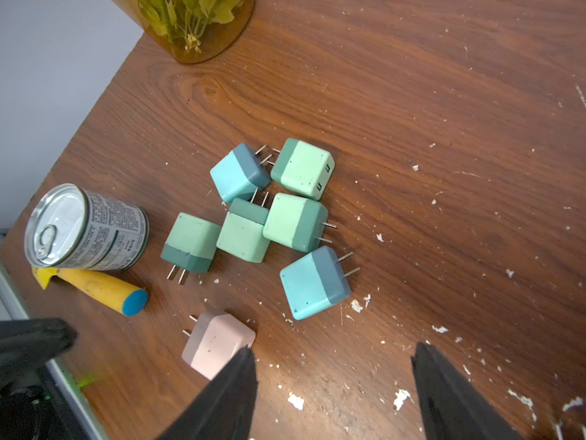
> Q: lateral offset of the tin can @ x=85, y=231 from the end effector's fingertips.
left 22.8cm
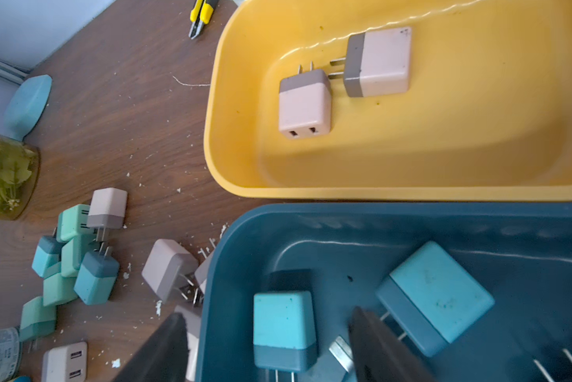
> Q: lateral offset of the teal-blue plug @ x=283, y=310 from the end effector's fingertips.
right 1.6cm
